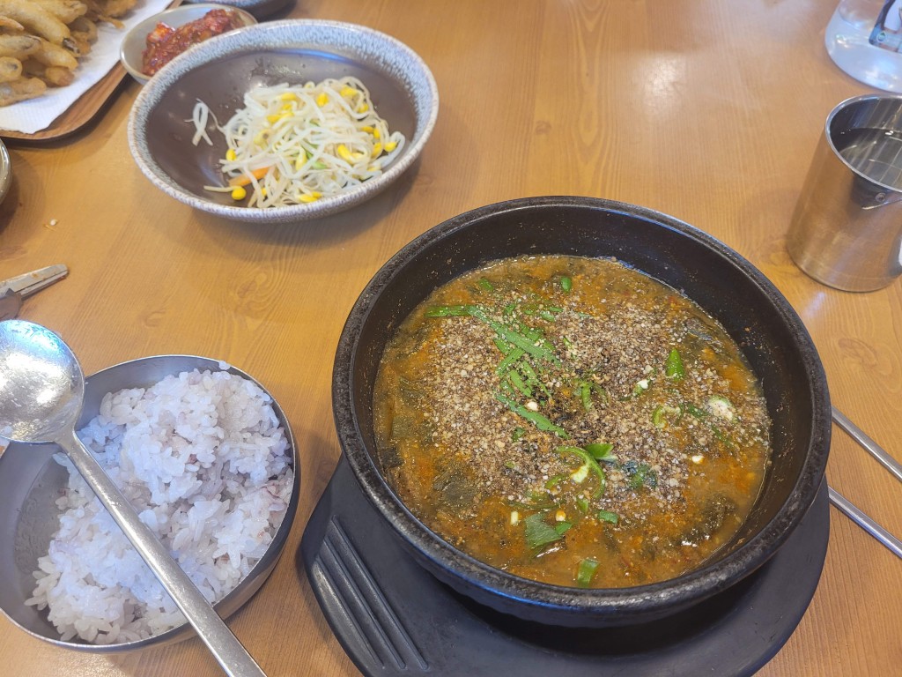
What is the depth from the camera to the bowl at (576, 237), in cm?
26.0
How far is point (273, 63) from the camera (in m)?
0.352
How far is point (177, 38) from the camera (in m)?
0.412
